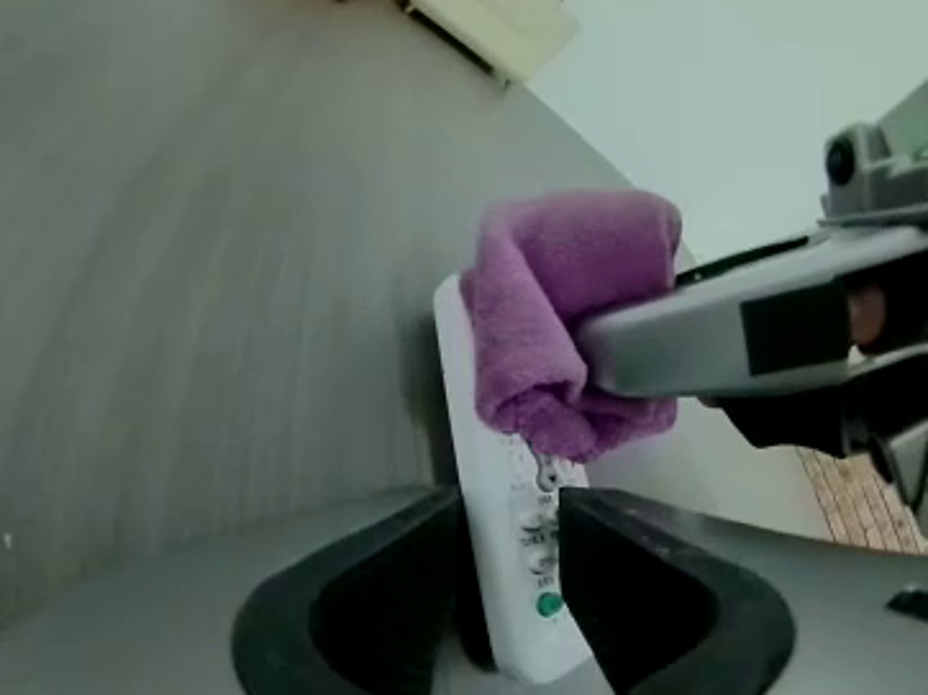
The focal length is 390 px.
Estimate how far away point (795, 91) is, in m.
0.686
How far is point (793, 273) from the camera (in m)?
0.073
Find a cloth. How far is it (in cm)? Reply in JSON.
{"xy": [562, 257], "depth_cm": 11.4}
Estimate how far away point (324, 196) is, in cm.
14.2
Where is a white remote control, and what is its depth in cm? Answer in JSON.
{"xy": [511, 485], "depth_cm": 10.7}
